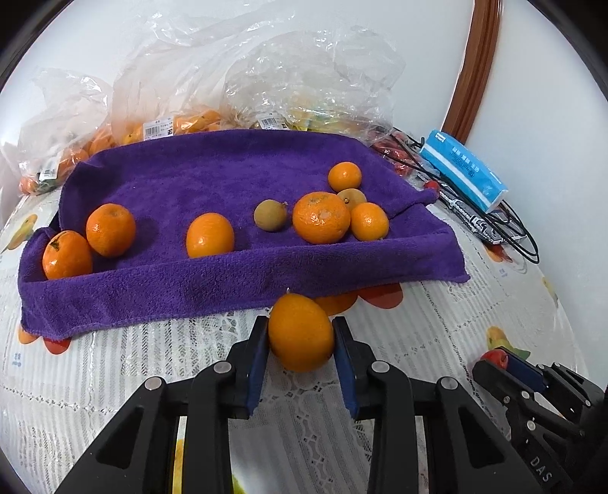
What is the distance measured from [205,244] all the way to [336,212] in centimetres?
9.0

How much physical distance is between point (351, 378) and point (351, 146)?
27.7 cm

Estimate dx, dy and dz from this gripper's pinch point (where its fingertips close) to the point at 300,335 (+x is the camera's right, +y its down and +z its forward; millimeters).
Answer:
(1, -4, -33)

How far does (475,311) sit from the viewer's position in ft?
0.537

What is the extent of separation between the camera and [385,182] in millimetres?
217

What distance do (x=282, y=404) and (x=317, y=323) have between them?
0.157 feet

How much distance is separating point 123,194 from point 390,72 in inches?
12.45

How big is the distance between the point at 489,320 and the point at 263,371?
204 mm

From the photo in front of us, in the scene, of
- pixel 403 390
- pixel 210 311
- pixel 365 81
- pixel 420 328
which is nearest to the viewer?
pixel 403 390

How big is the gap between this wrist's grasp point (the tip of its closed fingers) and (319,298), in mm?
27

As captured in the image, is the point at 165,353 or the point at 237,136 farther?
the point at 237,136

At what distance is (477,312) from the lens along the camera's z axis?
6.45 inches

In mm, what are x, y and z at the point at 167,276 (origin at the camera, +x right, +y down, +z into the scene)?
(-66, 6, 102)

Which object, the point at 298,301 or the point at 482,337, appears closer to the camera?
the point at 298,301

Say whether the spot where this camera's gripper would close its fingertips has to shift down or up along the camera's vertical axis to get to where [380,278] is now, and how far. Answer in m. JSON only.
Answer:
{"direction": "up", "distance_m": 0.025}

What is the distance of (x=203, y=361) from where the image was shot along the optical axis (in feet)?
0.365

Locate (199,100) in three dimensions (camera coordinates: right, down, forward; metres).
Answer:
(-0.138, -0.224, 0.240)

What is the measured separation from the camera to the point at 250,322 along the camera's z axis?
0.132 meters

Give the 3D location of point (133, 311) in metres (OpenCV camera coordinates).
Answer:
(-0.094, 0.027, 0.105)

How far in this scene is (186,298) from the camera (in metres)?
0.113

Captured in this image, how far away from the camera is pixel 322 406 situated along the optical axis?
0.106m

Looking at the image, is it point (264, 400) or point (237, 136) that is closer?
point (264, 400)

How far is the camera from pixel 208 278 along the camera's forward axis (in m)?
0.111

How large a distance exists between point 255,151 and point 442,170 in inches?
11.60

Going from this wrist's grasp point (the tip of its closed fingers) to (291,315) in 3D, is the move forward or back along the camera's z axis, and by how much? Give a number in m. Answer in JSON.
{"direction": "back", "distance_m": 0.026}

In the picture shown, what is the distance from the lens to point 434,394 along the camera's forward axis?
6.3cm

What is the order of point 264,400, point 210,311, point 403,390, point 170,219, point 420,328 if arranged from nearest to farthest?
point 403,390 → point 264,400 → point 210,311 → point 420,328 → point 170,219
